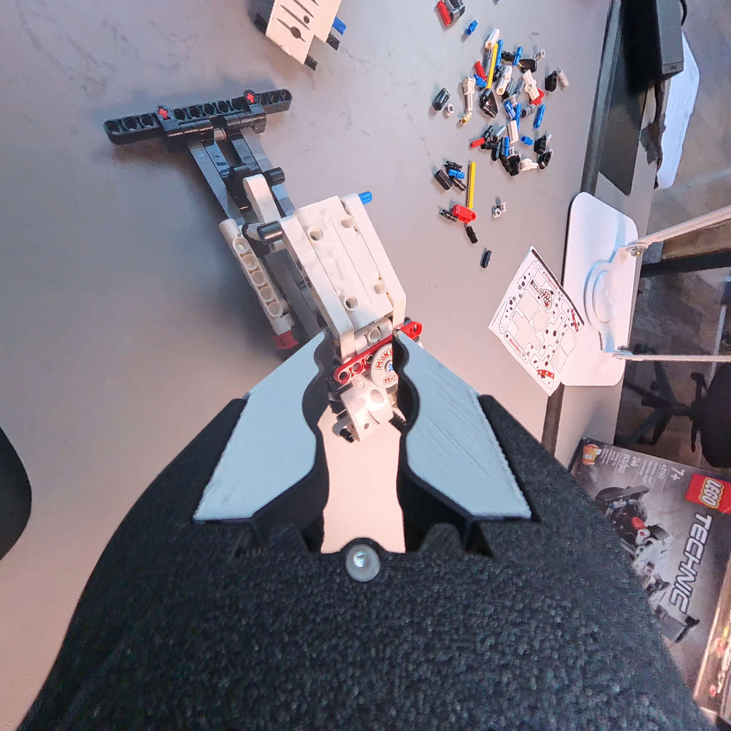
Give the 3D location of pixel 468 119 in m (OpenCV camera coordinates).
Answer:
(0.089, -0.213, 0.265)

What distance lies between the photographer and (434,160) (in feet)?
0.843

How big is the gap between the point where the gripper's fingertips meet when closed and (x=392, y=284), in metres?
0.028

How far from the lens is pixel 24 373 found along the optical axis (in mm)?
149

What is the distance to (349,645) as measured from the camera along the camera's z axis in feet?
0.140

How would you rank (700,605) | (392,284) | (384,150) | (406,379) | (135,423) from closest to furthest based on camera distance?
(406,379), (392,284), (135,423), (384,150), (700,605)

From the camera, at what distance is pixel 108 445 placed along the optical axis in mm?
167

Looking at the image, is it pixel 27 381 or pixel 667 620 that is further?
pixel 667 620

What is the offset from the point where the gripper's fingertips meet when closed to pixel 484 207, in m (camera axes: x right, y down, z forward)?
(0.112, -0.134, 0.136)

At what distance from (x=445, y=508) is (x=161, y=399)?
176 mm

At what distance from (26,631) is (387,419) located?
21.3 cm

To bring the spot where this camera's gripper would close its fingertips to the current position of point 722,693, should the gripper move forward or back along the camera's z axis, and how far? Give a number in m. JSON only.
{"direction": "forward", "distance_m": 0.106}

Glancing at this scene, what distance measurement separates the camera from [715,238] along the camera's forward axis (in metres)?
1.777

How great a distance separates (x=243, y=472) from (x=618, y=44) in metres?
0.614

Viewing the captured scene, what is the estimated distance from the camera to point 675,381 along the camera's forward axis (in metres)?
2.299

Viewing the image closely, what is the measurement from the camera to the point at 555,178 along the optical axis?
33.6 centimetres

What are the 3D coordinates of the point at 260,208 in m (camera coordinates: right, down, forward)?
(-0.046, -0.069, 0.135)

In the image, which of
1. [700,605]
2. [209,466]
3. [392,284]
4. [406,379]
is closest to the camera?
[209,466]

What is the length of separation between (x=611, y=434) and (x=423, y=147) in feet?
1.495

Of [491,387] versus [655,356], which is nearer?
[491,387]

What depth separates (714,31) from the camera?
211.7 cm

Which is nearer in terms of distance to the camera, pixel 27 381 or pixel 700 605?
pixel 27 381

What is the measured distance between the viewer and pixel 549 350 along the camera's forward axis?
34.7 centimetres

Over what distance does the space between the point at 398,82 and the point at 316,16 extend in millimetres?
77

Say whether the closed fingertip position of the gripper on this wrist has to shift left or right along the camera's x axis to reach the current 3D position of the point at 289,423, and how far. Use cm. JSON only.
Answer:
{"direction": "left", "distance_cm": 2.1}

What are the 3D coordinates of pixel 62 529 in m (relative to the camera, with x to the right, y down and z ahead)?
(-0.159, 0.086, 0.160)
